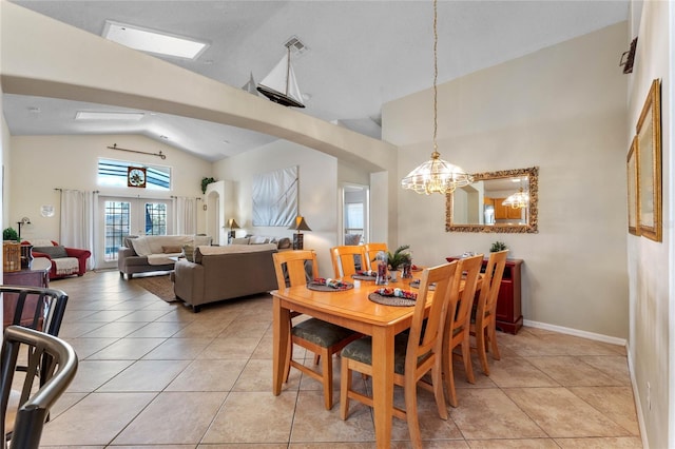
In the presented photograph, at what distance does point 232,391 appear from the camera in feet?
6.97

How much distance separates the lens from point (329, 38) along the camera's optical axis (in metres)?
3.46

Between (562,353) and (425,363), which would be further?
(562,353)

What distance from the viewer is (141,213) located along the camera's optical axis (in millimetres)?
8141

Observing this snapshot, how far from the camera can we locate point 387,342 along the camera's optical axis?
59.7 inches

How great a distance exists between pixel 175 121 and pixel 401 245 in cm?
572

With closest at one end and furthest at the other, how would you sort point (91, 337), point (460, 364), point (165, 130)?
point (460, 364) → point (91, 337) → point (165, 130)

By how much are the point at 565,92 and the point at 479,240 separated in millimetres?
1850

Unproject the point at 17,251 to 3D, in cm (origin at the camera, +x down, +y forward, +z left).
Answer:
(26, 292, 315)

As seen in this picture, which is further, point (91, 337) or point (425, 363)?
point (91, 337)

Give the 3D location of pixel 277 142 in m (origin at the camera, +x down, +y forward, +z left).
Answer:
(-1.90, 6.91, 1.39)

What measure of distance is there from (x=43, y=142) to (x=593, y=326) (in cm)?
1033

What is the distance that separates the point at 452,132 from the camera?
3996mm

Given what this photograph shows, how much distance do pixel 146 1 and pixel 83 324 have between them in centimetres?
350

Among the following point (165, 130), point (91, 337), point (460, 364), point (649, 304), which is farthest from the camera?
point (165, 130)

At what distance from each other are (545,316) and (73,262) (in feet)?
27.0

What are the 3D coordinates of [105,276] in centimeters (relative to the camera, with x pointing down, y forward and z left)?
(114, 646, 505)

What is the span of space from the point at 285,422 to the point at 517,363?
6.56ft

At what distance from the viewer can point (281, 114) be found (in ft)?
10.7

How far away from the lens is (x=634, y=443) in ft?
5.36

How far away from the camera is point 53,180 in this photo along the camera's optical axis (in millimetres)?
6773

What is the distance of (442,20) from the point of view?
304 centimetres

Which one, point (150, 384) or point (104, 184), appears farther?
point (104, 184)
